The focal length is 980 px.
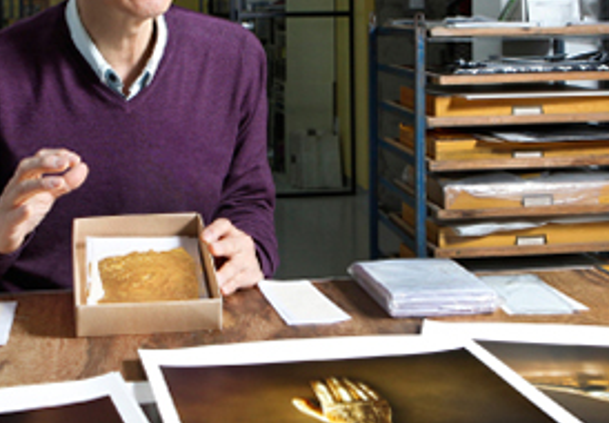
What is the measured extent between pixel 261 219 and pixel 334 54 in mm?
5323

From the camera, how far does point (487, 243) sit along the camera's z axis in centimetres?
323

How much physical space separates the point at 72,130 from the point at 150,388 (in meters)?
0.74

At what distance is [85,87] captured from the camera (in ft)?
5.15

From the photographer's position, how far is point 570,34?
3196mm

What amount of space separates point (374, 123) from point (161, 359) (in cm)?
294

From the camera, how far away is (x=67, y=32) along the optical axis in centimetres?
160

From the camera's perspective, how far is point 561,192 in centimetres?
323

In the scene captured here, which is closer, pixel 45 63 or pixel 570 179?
pixel 45 63

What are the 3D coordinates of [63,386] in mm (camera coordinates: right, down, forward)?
(-224, 162, 910)

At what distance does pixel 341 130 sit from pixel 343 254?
7.03 feet

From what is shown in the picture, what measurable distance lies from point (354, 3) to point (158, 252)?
5771mm

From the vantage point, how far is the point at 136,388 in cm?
92

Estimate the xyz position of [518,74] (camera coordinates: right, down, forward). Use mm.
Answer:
(679, -436, 3146)

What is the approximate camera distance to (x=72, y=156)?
3.54 feet

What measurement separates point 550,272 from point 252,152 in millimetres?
572

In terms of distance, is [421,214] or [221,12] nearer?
[421,214]

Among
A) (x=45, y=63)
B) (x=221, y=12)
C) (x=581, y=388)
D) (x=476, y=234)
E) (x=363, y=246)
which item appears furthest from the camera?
(x=221, y=12)

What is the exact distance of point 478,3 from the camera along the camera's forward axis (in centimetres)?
380

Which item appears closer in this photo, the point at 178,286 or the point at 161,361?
the point at 161,361

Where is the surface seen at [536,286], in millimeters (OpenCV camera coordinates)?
(301, 96, 1305)

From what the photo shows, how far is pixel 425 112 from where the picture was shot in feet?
10.5

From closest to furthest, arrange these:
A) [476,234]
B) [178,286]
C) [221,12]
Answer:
1. [178,286]
2. [476,234]
3. [221,12]
